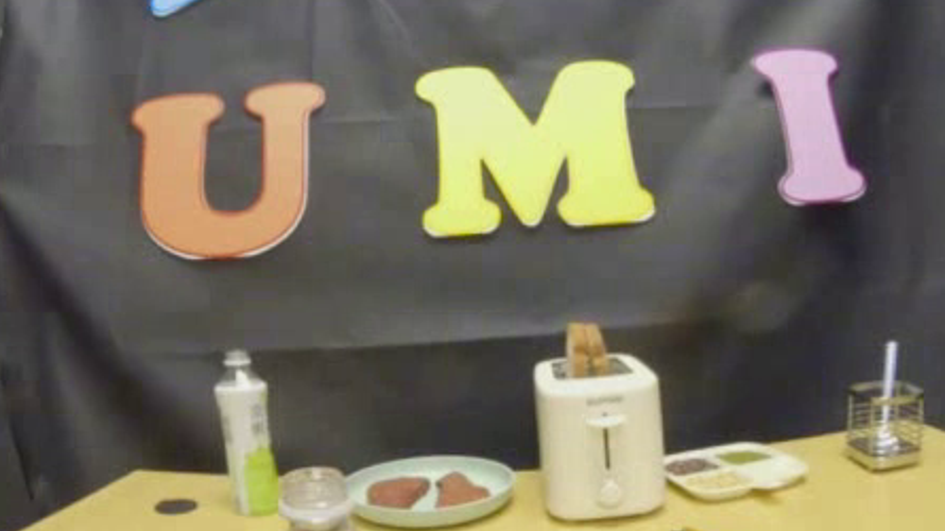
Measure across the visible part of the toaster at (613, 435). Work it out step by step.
True size ≈ 12.3 cm
Opposite edges: (540, 442), (660, 432)
Size in the image = sqrt((660 - 540)^2 + (442 - 432)^2) = 120 px
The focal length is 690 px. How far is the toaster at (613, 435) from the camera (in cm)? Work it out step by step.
Depth = focal length * true size / size in the image = 690 * 12.3 / 120 = 70.7 cm
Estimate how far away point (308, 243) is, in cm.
97.2
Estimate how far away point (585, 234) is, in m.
0.989
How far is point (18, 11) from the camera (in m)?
0.905
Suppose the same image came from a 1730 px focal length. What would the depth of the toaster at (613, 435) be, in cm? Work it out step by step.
Depth = focal length * true size / size in the image = 1730 * 12.3 / 120 = 177.3 cm
